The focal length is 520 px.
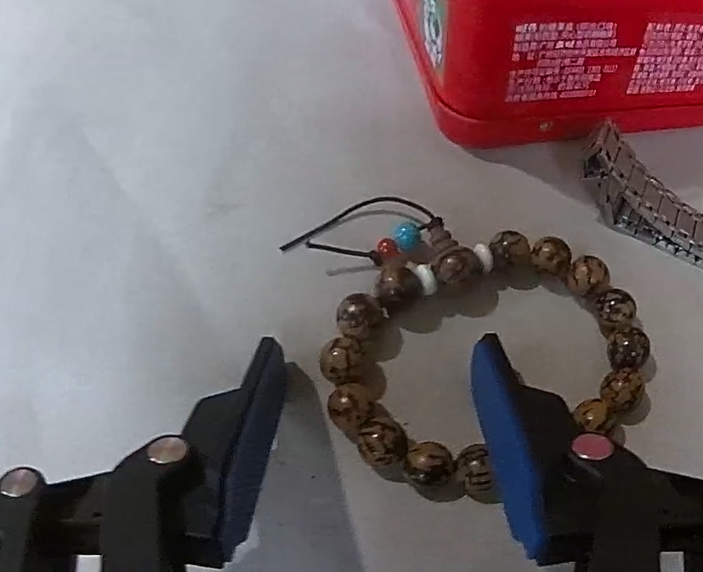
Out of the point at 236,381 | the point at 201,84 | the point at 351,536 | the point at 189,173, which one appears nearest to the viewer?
the point at 351,536

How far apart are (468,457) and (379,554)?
1.16 inches

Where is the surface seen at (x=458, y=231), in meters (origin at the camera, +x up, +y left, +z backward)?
(0.015, -0.030, -0.145)

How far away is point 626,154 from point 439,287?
70 mm

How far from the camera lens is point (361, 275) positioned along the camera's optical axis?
0.461 ft

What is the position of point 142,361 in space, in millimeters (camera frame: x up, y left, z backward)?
(-21, 56, -132)

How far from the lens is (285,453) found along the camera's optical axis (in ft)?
0.387

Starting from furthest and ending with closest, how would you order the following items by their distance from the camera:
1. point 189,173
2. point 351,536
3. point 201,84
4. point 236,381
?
point 201,84
point 189,173
point 236,381
point 351,536

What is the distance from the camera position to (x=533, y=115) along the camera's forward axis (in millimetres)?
151

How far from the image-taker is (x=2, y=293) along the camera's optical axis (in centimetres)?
14.5

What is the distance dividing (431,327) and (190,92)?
129mm

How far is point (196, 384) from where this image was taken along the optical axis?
12.8cm

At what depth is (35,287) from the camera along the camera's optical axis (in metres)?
0.145

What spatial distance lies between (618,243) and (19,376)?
18.1 centimetres

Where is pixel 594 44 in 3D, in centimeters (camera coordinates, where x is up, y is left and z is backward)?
(6.9, -7.1, -12.8)

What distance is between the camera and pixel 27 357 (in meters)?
0.133

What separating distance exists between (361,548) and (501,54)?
131 mm

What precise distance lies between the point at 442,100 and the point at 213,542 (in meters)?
0.140

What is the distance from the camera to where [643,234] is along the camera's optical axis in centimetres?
14.0

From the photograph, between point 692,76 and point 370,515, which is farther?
point 692,76

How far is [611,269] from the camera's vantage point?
13.5 cm

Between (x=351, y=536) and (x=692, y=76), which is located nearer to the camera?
(x=351, y=536)
